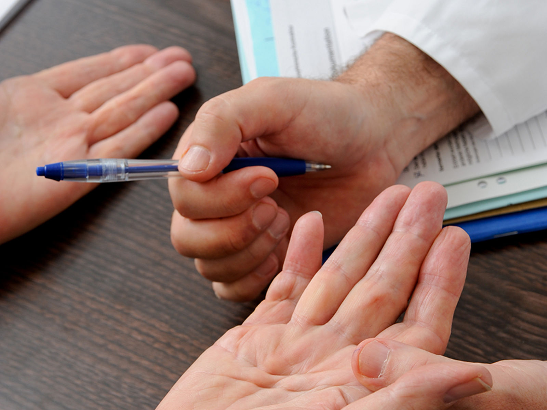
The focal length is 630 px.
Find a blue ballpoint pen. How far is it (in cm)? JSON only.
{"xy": [161, 168], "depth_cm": 30.9}
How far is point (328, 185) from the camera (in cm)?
36.8
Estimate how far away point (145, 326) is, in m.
0.333
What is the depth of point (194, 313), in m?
0.337
